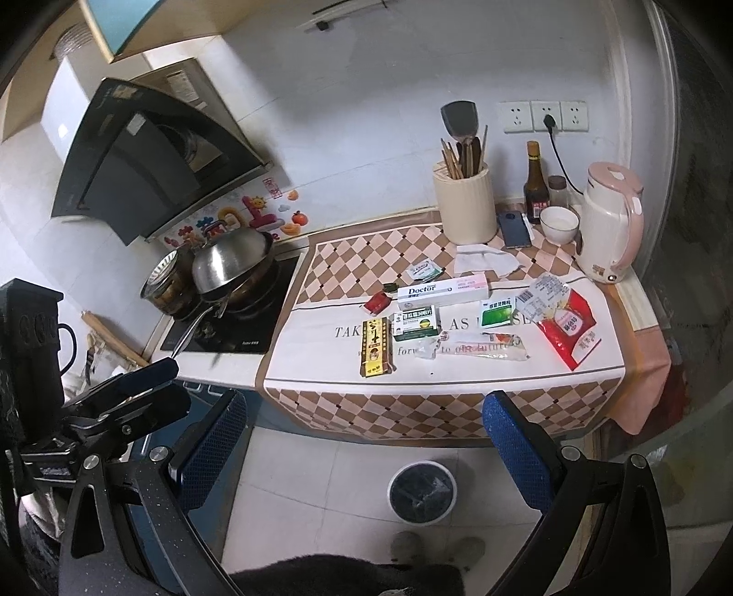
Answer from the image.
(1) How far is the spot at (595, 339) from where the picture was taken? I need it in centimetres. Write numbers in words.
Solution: forty-three centimetres
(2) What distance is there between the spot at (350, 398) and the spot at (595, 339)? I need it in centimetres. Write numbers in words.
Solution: fifty-four centimetres
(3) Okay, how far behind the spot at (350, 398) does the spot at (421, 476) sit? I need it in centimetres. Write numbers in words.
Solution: thirty-six centimetres
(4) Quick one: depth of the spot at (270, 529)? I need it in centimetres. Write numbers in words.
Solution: one hundred nine centimetres
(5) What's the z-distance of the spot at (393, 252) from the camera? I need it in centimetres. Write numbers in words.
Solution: eighty-two centimetres
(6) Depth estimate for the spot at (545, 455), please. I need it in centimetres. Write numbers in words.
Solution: seven centimetres
